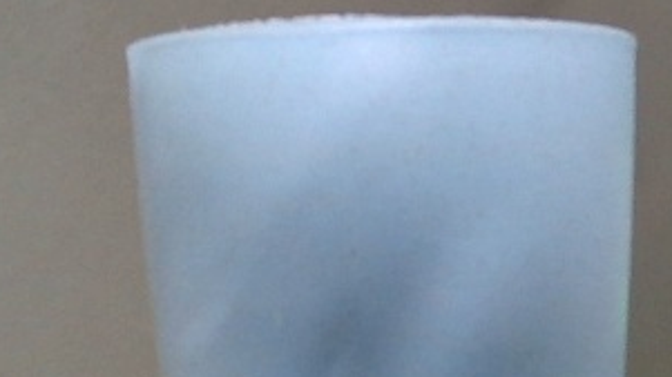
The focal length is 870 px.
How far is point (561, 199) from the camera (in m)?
0.114
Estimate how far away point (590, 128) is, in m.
0.115
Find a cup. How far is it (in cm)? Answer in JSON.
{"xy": [387, 201], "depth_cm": 10.6}
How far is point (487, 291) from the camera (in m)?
0.111
